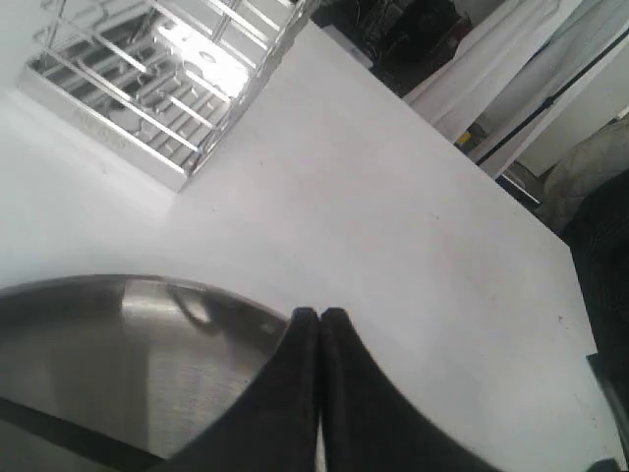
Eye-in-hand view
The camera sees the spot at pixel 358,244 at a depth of 349 mm.
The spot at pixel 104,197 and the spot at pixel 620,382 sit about 467 mm from each other.
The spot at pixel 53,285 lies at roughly 185 mm from the camera.
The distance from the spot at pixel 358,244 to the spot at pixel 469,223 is 200 mm.
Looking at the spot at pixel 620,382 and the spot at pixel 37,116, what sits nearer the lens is the spot at pixel 37,116.
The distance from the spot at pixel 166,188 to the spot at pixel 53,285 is 96 mm.
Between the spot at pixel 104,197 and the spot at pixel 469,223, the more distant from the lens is the spot at pixel 469,223.
